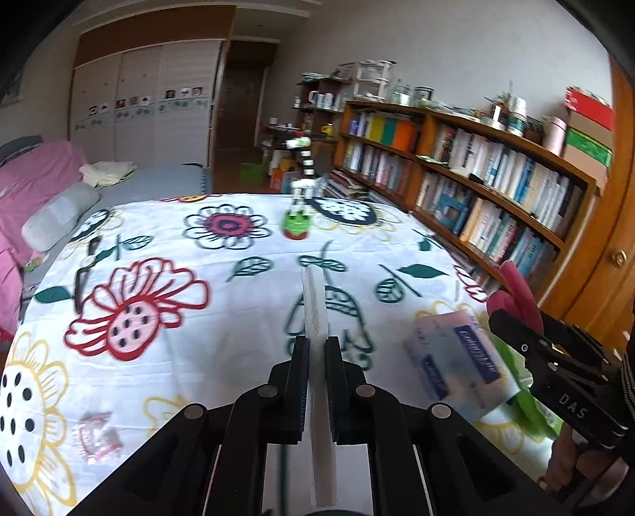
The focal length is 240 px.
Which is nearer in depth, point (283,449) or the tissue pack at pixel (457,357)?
point (283,449)
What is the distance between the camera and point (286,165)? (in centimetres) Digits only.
251.7
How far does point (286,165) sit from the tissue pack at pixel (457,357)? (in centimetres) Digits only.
273.0
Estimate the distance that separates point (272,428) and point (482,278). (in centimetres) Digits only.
109.6
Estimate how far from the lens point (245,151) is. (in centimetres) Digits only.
405.2
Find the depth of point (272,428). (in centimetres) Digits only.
6.6
